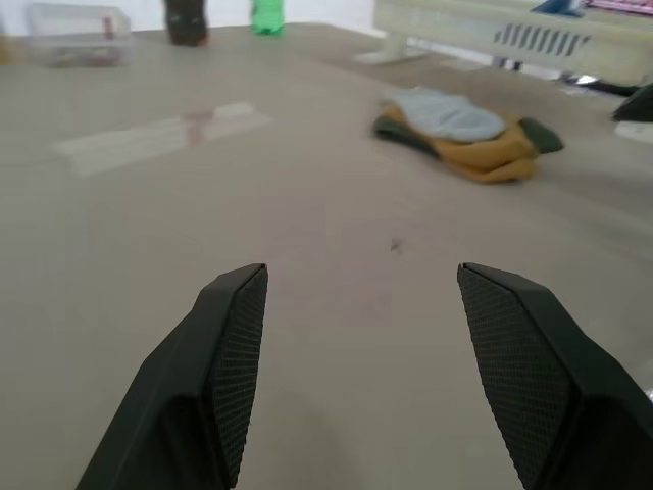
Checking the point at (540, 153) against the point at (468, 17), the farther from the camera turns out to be the point at (468, 17).
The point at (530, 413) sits 0.069 metres from the camera.
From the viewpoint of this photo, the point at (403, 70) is 0.644 metres away.
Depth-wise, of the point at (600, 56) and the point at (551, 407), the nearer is the point at (551, 407).
